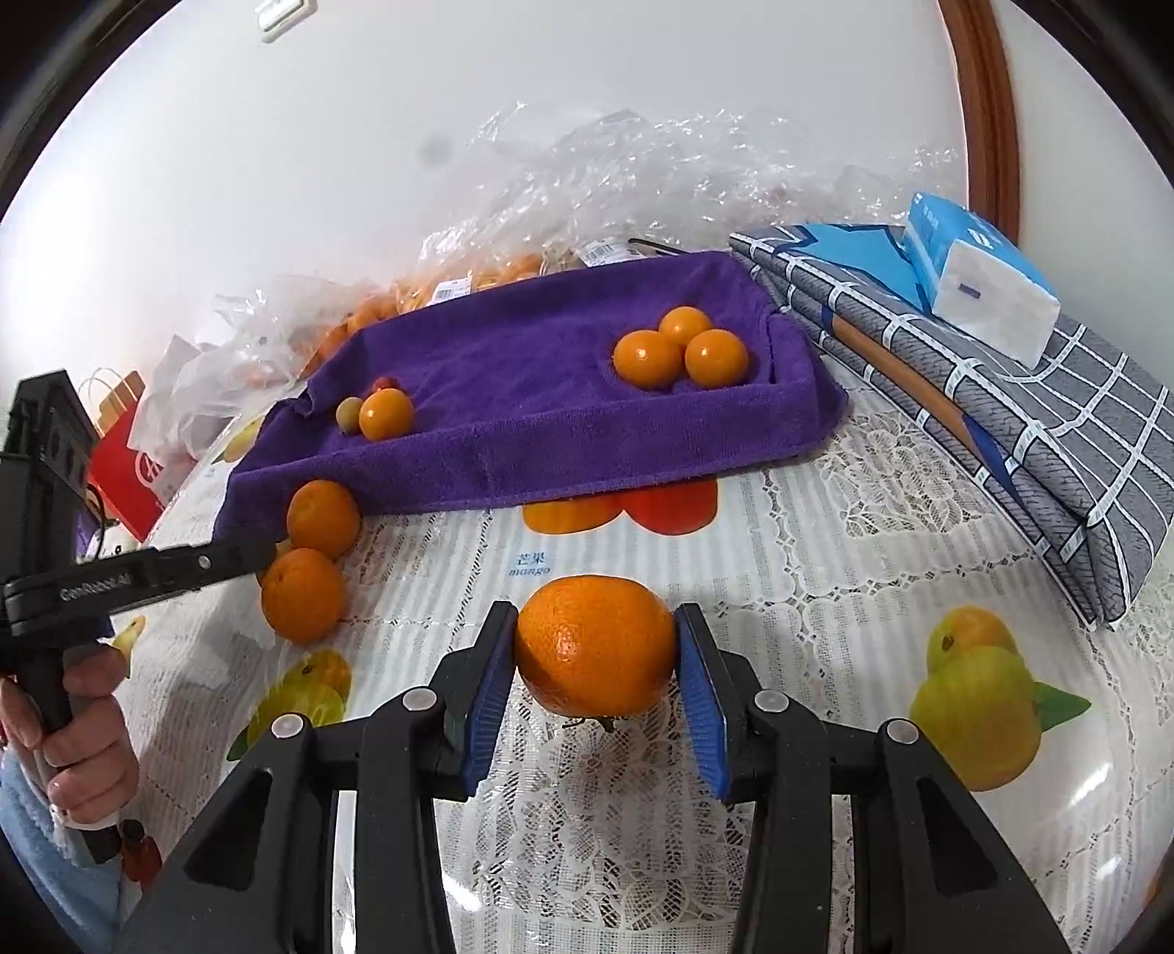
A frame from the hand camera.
Q1. I'm curious how wide the tangerine at column 593, row 641 is. [centimeters]
A1. It measures about 3.9 cm.

Q2. What's the straight distance from the tangerine at column 593, row 641 over to the yellowish fruit at column 968, row 627, in centimeters?
A2. About 12.8 cm, straight-line.

Q3. How far into the scene is the yellowish fruit at column 968, row 627, counting from the camera, in centimeters?
A3. Approximately 11.0 cm.

